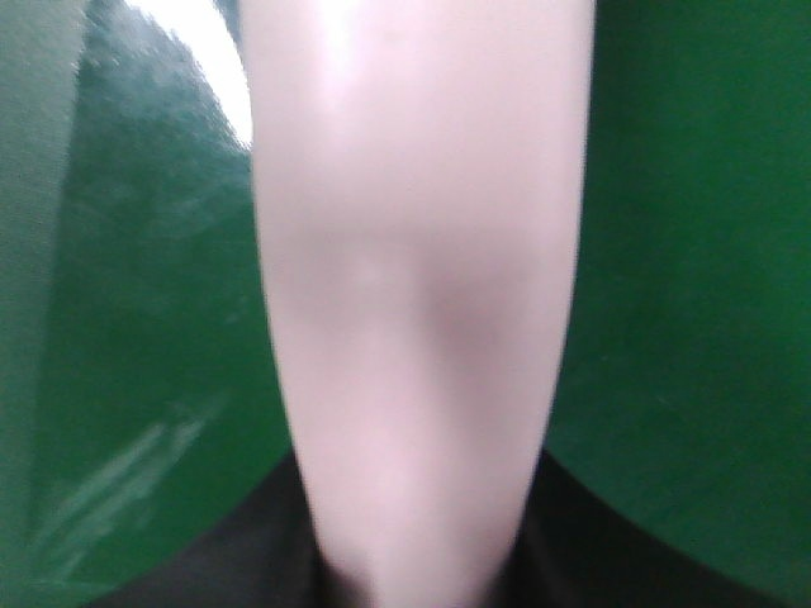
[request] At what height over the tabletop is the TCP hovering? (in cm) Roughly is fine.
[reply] around 7 centimeters
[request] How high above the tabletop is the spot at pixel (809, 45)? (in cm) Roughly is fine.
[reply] around 0 centimeters
